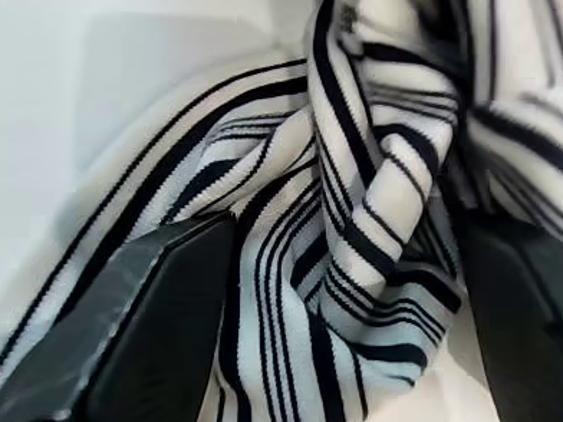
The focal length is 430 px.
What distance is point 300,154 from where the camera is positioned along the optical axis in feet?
0.327

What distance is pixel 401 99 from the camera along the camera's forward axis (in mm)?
83

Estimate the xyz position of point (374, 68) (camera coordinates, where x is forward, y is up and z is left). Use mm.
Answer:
(83, 28, -18)

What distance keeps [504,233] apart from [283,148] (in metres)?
0.050

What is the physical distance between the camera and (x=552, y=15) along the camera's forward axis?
0.227 ft

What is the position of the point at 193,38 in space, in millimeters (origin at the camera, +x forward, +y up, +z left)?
(113, 44, 22)

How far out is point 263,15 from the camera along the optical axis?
117 millimetres

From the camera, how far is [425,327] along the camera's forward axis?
0.091m

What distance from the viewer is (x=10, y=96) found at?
4.10 inches

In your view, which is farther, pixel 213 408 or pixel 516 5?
pixel 213 408

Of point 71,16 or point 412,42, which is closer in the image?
point 412,42

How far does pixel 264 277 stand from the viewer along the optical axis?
0.325 feet

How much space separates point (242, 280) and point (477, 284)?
5.0 centimetres

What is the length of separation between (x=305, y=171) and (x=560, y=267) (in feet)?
0.189

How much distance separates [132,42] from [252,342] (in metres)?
0.076

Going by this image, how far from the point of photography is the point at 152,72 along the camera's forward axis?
110mm

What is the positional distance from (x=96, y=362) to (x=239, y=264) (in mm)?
44

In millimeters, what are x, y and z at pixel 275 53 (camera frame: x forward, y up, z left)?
(114, 41, 2)

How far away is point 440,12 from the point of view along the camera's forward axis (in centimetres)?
7.7

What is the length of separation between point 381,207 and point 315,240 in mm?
23

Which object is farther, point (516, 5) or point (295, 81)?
point (295, 81)
